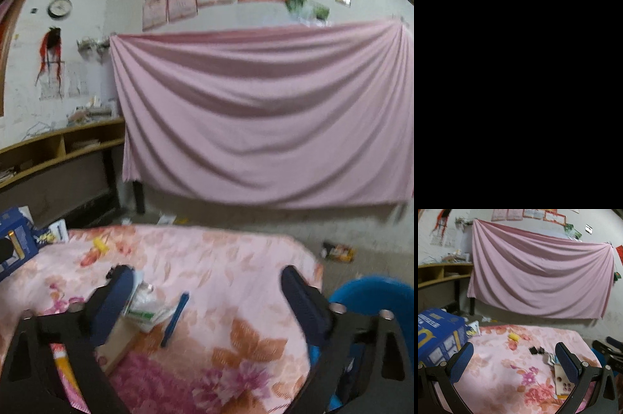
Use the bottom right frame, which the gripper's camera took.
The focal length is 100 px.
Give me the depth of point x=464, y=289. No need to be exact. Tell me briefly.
Measured from the camera, point x=464, y=289 is 1156 mm away.
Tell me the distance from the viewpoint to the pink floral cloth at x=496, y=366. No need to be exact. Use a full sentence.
The pink floral cloth at x=496, y=366 sits 160 mm from the camera.
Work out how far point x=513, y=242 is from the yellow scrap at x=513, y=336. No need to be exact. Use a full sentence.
Going straight from point x=513, y=242 to the yellow scrap at x=513, y=336 covers 1005 mm.
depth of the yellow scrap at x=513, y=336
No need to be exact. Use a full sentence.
The photo places the yellow scrap at x=513, y=336 at a depth of 267 mm.
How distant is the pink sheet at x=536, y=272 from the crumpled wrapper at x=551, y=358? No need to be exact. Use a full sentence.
The pink sheet at x=536, y=272 lies at a distance from the crumpled wrapper at x=551, y=358 of about 931 mm.
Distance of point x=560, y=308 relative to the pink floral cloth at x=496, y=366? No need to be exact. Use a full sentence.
The Euclidean distance from the pink floral cloth at x=496, y=366 to point x=560, y=308 measures 1010 mm.
